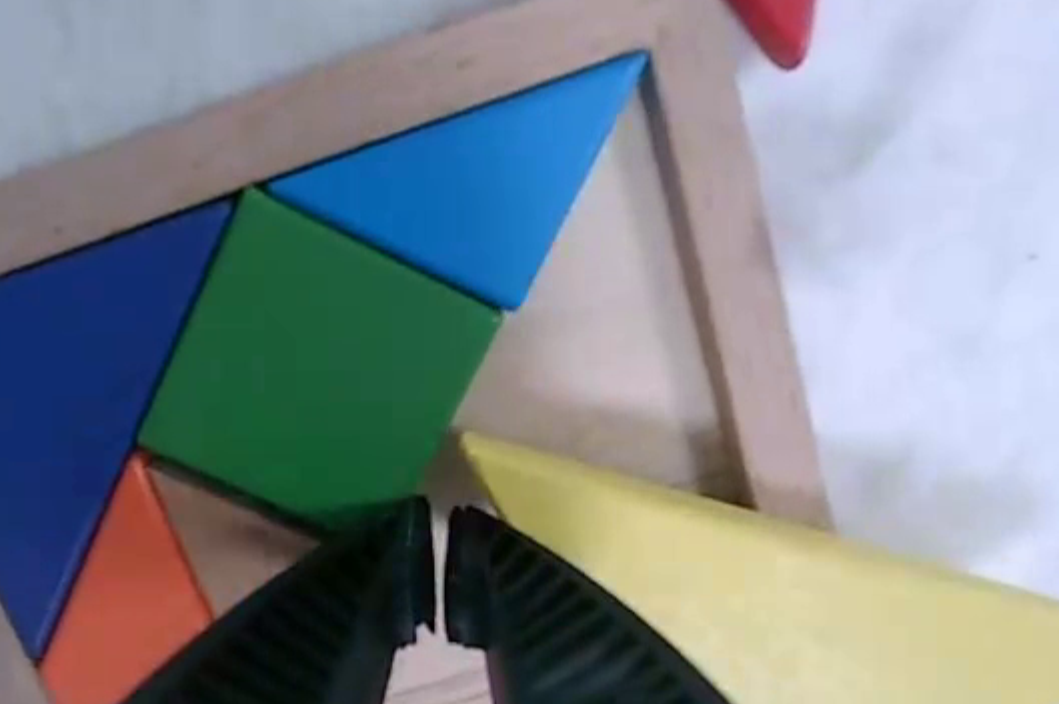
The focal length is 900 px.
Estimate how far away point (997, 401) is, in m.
0.127
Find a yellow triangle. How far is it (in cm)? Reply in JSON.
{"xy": [867, 661], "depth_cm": 11.9}
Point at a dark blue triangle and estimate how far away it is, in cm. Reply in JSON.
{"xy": [23, 377], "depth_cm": 11.3}
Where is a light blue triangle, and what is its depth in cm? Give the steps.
Location: (467, 197)
Edges: (455, 117), (521, 303)
Size in the image = √((521 - 455)² + (303 - 117)²) = 197 px
Physical size ≈ 2.4 cm
Depth = focal length · physical size / size in the image = 900 · 2.4 / 197 = 11.0 cm
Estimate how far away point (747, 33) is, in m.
0.114
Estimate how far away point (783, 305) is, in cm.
11.7
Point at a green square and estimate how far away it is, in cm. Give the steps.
Location: (325, 361)
Edges: (190, 314), (441, 439)
Size in the image = √((441 - 190)² + (439 - 314)²) = 280 px
Physical size ≈ 3.5 cm
Depth = focal length · physical size / size in the image = 900 · 3.5 / 280 = 11.2 cm
